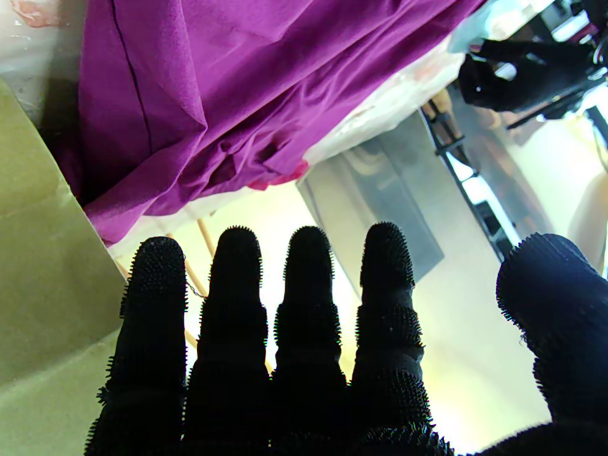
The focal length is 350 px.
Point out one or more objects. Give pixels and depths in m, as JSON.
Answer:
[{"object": "magenta shorts", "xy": [235, 83], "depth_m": 0.239}]

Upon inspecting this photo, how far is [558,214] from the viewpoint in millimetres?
1692

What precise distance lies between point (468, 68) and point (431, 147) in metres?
0.657

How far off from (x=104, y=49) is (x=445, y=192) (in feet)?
3.463

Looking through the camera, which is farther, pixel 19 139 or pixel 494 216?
pixel 494 216

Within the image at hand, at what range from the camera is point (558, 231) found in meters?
1.625

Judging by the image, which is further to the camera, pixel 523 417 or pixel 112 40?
pixel 523 417

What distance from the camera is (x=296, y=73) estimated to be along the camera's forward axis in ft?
0.793

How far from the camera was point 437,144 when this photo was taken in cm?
108.8

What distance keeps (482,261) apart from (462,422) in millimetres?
466

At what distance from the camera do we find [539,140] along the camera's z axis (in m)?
1.891

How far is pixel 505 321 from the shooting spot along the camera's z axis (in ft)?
3.427

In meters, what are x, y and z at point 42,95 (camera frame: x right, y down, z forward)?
(-0.123, -0.062, 0.162)

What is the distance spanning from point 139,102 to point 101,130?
0.028 meters

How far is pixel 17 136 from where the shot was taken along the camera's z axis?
13.5 centimetres

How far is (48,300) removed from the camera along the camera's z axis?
0.124 metres

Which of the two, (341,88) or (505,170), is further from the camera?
(505,170)

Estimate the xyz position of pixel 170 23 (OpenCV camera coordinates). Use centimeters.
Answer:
(-4.5, -6.9, 11.7)
